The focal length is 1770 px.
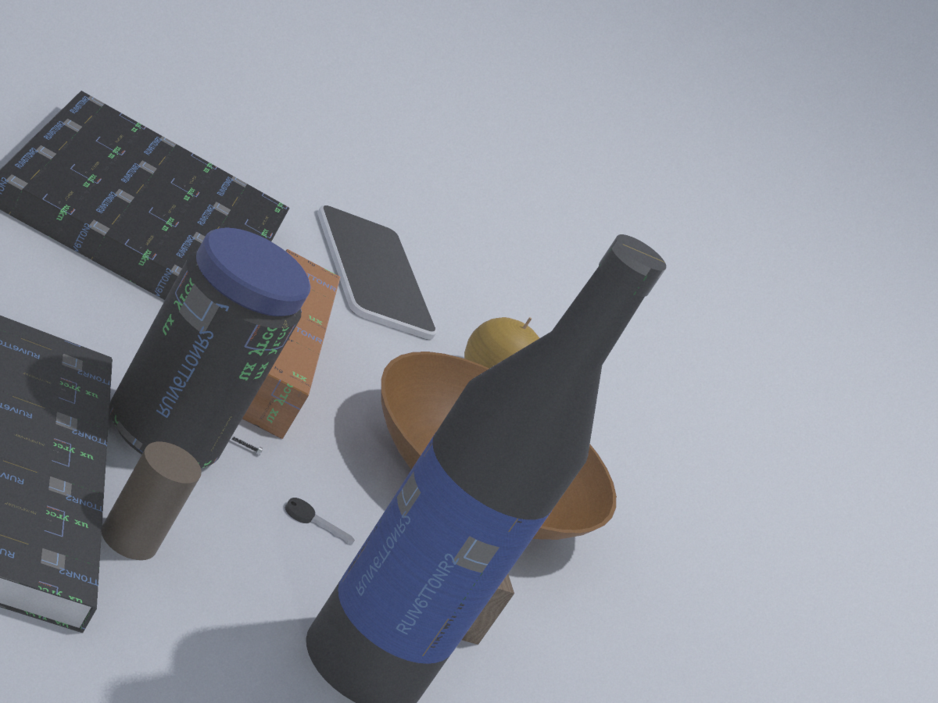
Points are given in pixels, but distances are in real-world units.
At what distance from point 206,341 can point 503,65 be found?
3.766 feet

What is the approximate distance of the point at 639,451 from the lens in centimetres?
144.4

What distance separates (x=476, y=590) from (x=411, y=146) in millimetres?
847

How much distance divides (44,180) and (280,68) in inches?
20.40

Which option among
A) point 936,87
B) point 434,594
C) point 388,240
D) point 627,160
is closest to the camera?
point 434,594

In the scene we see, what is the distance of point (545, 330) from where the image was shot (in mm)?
1542

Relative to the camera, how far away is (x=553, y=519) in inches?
49.40

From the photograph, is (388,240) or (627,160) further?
(627,160)

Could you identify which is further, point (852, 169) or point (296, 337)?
point (852, 169)

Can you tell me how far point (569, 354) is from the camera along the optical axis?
91.0 centimetres

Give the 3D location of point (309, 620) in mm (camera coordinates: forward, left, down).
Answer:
(1028, 93, 157)

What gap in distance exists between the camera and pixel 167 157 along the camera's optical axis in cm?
137.5

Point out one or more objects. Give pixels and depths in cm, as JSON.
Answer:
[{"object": "box", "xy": [127, 194], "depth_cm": 129.0}, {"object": "key", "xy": [309, 515], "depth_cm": 110.9}]

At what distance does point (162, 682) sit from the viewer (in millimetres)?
920

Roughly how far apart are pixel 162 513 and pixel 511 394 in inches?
8.33

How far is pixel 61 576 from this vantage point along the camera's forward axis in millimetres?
916

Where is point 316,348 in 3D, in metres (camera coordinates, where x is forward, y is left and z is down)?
(1.212, 0.105, -0.002)

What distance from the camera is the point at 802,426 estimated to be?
1.671 metres
